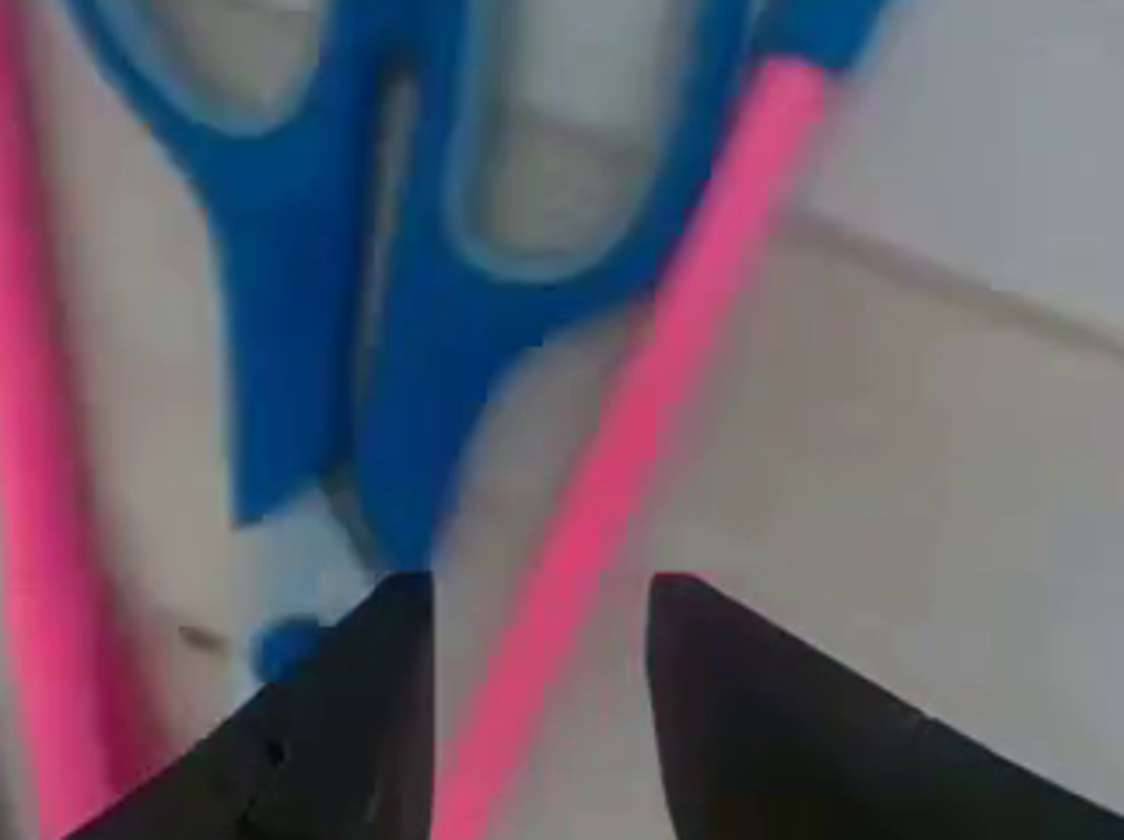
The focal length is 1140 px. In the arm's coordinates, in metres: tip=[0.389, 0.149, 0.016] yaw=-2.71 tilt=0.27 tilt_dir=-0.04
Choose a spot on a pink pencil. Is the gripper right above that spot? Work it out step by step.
Pink pencil: pixel (625, 453)
Going straight down, the gripper lands at: (571, 547)
Offset right in the image ≈ 0.005 m
Offset up in the image ≈ 0.011 m
Image right, in the arm's axes = (cos(yaw), sin(yaw)) = (cos(-2.71), sin(-2.71)) = (-0.908, -0.418)
Image up, in the arm's axes = (-sin(yaw), cos(yaw)) = (0.418, -0.908)
Move = offset right * image right + offset up * image up = 0.005 * (-0.908, -0.418) + 0.011 * (0.418, -0.908) = (0.000, -0.012) m
Target = tip + move = (0.389, 0.149) + (0.000, -0.012) = (0.389, 0.137) m
Distance to move = sqrt(0.000^2 + (-0.012)^2) = 0.012 m
Lined up (within 0.02 m)? 0.012 < 0.02, so yes
